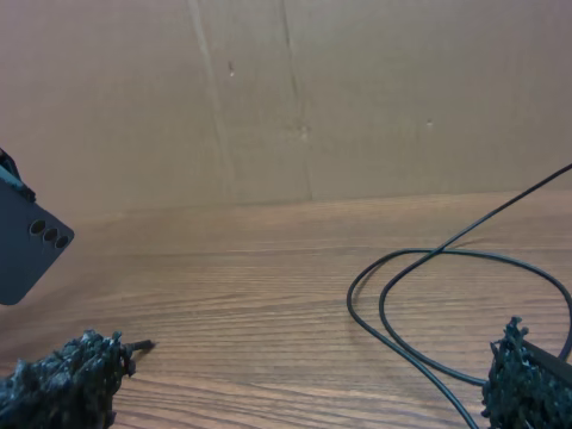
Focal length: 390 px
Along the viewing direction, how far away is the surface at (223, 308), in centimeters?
~43.3 cm
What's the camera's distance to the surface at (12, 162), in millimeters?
~328 mm
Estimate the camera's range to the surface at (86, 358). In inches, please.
~3.3 in
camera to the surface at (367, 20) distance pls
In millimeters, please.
~519 mm
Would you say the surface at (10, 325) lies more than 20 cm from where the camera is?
yes
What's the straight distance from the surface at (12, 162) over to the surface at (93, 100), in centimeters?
~41.6 cm
